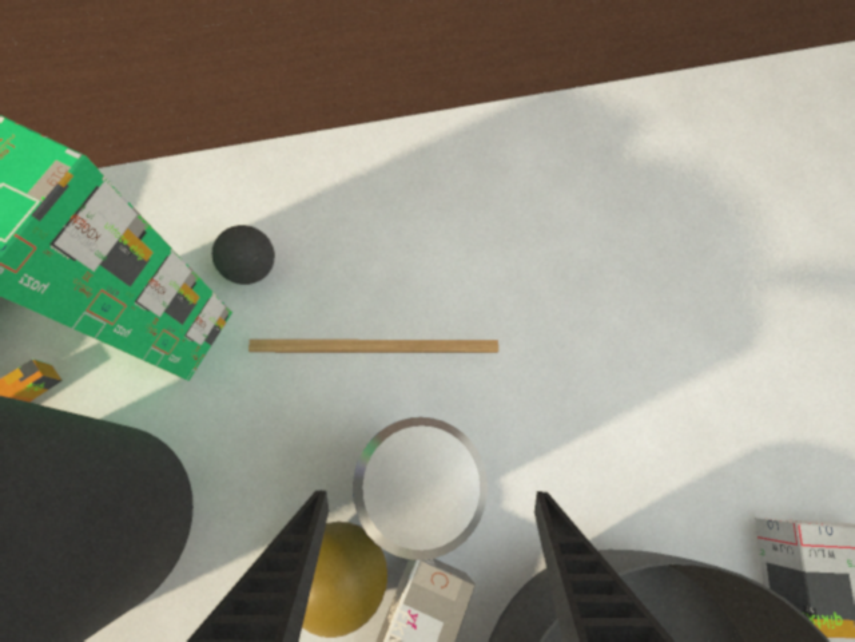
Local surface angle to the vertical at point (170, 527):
2 deg
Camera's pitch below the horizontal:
72 deg
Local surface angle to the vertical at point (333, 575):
79 deg
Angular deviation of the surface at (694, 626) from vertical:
90 deg
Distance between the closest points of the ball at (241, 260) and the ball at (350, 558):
15.9 cm
